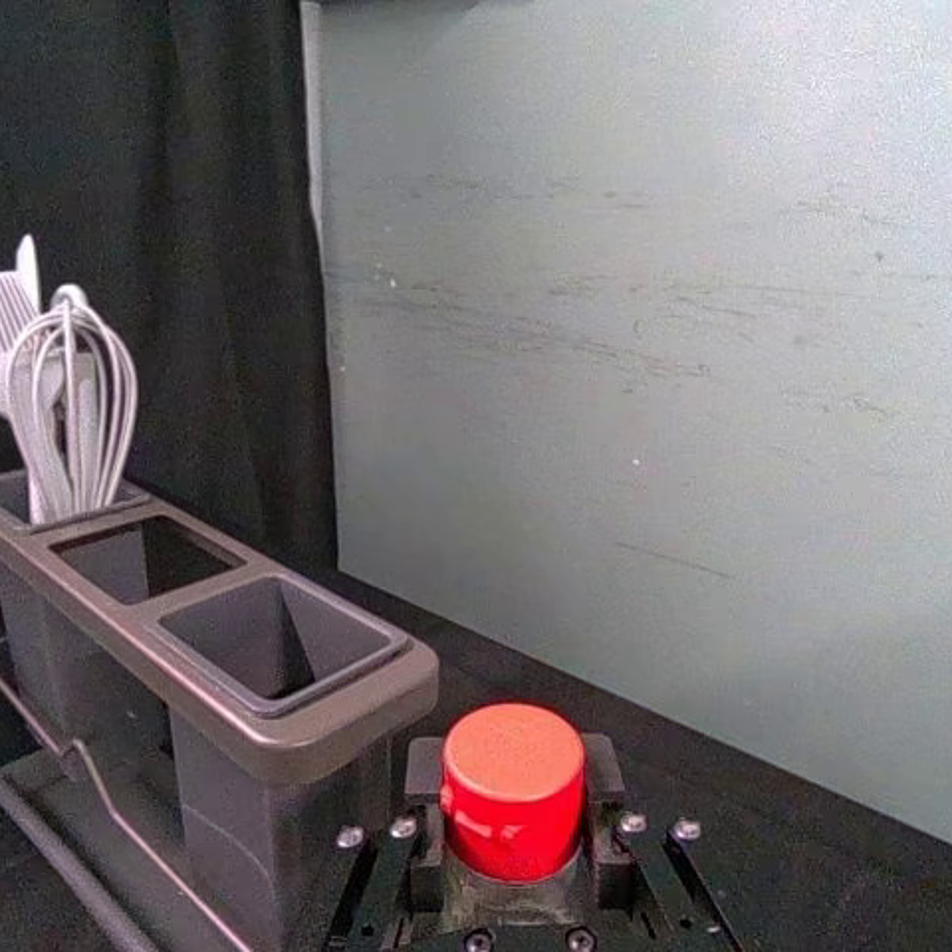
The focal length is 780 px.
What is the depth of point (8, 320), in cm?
30.5
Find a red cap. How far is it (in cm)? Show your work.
Location: (512, 790)
Edges: (512, 703), (512, 883)
Span in the image = 883 - 703 = 180 px
Real span ~ 3.0 cm
Depth = focal length * real span / span in the image = 780 * 3.0 / 180 = 13.0 cm
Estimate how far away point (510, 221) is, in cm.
78.1
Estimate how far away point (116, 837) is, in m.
0.341
